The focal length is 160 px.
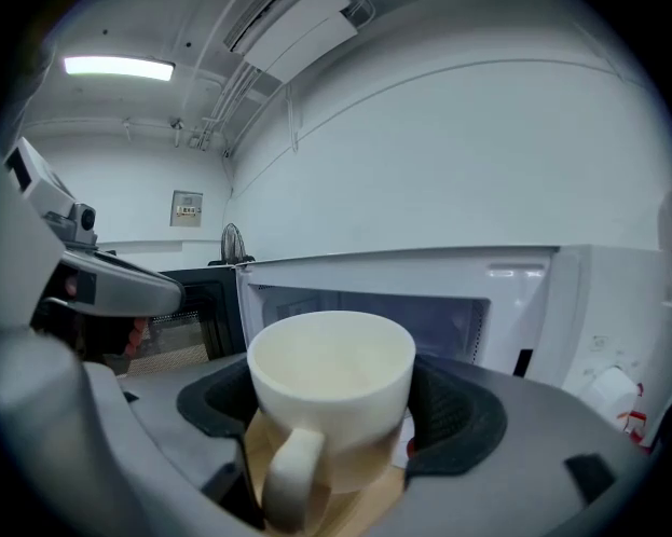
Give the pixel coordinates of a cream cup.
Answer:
(330,396)

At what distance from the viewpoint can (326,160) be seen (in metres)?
1.013

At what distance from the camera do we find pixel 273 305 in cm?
28.4

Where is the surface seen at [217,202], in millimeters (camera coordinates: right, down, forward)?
(-1820, -1034, 2089)

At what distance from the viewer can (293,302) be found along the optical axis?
335mm

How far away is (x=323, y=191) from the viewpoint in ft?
3.425

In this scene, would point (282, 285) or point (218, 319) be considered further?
point (218, 319)

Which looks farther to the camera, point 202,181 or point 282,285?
point 202,181

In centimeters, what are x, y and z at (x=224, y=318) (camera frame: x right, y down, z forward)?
(-16.4, 7.3, 20.7)

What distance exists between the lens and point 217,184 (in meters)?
2.059

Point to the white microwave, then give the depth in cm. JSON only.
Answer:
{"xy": [453, 289], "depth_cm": 8.6}

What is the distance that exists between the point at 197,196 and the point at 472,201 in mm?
3034

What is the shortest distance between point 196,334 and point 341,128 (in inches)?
51.41

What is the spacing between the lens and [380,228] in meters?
0.817

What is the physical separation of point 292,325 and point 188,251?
2.754 m

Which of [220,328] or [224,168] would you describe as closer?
[220,328]

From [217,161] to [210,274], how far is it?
9.984ft

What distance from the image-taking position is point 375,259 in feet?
0.360

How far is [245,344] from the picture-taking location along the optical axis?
228mm
